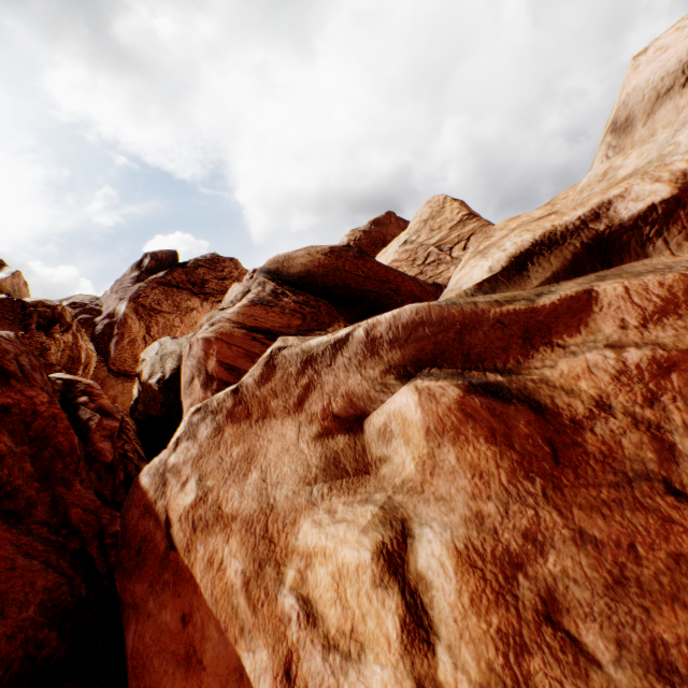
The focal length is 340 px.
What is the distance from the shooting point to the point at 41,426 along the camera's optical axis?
6.34 meters

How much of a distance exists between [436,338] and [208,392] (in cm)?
641

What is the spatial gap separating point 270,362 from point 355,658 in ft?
12.4

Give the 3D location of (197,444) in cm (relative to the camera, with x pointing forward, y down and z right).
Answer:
(547, 160, -233)

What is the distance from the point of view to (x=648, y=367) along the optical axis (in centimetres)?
290

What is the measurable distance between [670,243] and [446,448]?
2826 millimetres

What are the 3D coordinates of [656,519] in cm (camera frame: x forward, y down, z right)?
(262, 134, 238)

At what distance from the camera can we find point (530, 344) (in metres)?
3.51

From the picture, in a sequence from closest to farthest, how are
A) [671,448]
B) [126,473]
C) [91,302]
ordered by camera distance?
[671,448], [126,473], [91,302]

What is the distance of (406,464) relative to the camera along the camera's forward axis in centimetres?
355

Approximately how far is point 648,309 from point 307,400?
3.97 m

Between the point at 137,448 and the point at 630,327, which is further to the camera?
the point at 137,448

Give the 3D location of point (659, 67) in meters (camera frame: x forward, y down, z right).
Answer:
(3.77, -3.03, 3.46)

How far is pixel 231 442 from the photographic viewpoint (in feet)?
17.5

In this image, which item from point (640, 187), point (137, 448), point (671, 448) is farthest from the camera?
point (137, 448)

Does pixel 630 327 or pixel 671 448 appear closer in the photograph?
pixel 671 448

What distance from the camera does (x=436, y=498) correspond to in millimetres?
3266

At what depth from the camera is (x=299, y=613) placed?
3.53 meters

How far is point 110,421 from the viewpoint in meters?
8.91

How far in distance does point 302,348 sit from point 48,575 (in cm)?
454

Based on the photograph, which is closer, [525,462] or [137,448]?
[525,462]

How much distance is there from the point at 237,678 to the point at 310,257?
37.2ft

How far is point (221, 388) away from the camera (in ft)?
27.8
